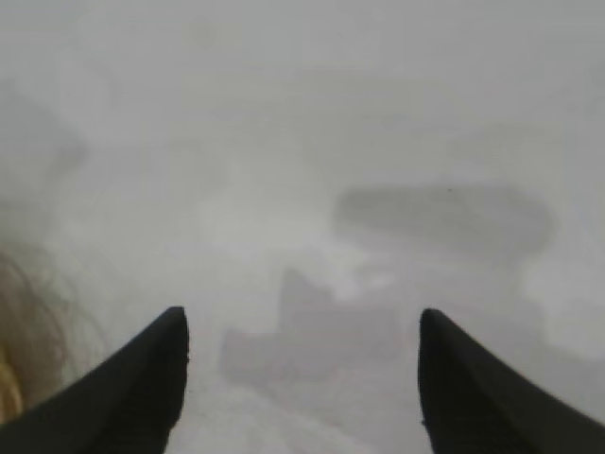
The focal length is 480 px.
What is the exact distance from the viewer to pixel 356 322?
229 mm

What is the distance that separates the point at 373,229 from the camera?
0.231 m

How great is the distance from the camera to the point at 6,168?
11.69 inches

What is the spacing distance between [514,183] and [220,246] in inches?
5.70

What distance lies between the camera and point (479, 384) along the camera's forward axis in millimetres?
86

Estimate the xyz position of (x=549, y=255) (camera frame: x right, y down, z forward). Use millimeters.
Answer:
(105, 17, 210)

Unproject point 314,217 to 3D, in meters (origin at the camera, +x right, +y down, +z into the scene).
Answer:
(0.004, 0.000, 0.240)

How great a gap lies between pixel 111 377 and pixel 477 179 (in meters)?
0.182

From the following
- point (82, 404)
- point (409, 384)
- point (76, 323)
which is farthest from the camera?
point (76, 323)

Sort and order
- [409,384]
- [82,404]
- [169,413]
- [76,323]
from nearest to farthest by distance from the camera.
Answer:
[82,404], [169,413], [409,384], [76,323]

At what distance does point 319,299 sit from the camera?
235 millimetres

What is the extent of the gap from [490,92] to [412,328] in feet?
0.375

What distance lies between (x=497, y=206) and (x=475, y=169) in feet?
0.064

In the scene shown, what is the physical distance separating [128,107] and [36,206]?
8.1 centimetres

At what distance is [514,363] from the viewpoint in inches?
8.20

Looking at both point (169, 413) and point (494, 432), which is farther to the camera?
point (169, 413)

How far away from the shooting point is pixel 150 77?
27.6cm

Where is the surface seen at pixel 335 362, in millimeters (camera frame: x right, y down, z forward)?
(14, 69, 229)

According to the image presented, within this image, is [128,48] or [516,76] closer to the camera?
[516,76]

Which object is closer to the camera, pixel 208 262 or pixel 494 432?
pixel 494 432

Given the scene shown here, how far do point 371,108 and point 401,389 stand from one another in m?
0.133

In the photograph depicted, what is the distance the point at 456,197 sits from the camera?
0.731 feet

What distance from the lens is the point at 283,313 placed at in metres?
0.239
